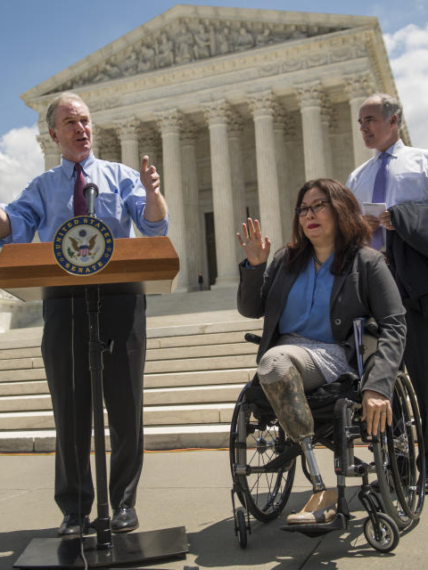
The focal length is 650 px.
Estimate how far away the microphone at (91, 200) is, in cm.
302.5
